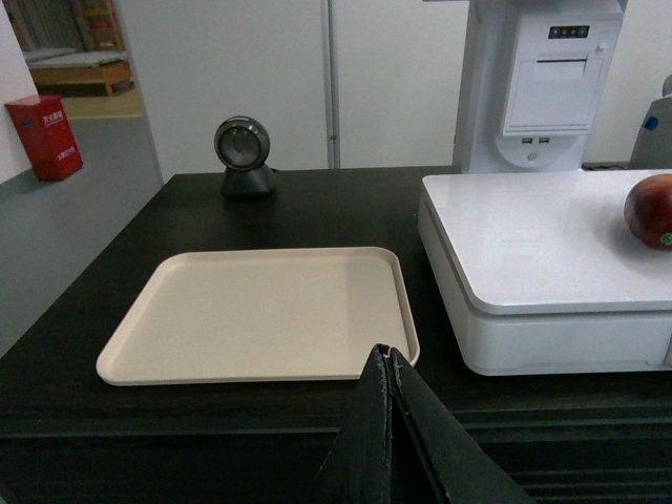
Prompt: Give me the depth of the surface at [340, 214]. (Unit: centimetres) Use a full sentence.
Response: The distance from the camera to the surface at [340, 214] is 68.0cm.

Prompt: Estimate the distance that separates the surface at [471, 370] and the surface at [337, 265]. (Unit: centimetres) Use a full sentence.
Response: The surface at [471, 370] and the surface at [337, 265] sit about 23.4cm from each other.

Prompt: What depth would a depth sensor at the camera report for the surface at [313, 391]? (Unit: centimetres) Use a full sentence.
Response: Measured from the camera, the surface at [313, 391] is 37.8cm away.

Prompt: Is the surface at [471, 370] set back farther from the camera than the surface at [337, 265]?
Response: no

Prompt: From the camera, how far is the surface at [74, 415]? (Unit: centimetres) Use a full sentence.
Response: The estimated depth of the surface at [74, 415] from the camera is 36.3cm.

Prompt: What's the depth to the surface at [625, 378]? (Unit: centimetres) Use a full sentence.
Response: From the lens, the surface at [625, 378] is about 37.0cm away.

